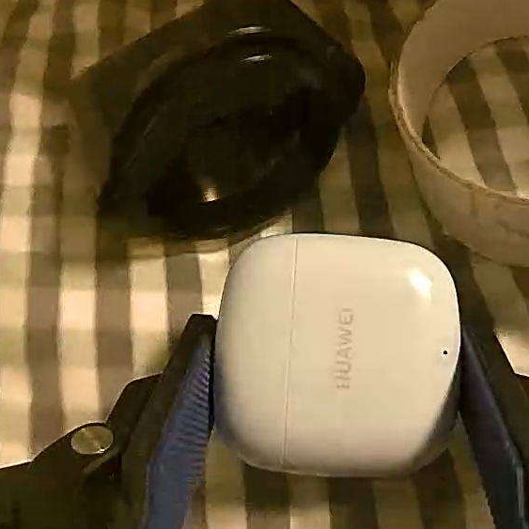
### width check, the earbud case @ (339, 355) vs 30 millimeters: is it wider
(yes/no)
yes

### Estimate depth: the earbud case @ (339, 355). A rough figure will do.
I'd estimate 0.10 meters.

